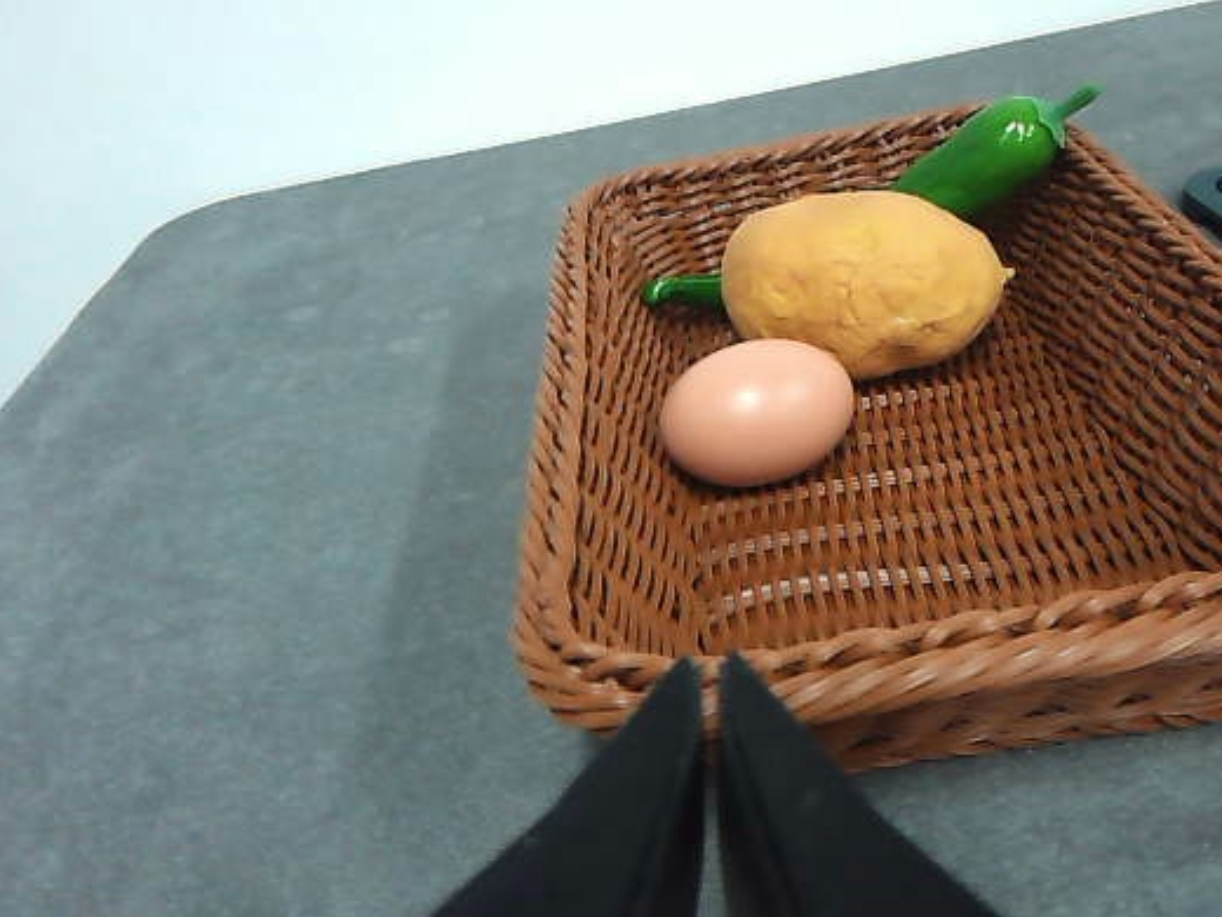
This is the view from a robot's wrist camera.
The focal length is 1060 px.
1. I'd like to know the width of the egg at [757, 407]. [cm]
Roughly 5.8 centimeters.
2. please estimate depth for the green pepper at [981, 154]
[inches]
Maybe 15.0 inches.
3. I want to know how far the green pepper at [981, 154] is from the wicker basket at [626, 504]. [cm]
approx 19.4 centimeters
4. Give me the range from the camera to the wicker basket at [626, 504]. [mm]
That's 283 millimeters.
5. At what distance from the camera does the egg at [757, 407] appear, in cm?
Somewhere near 30.7 centimeters.
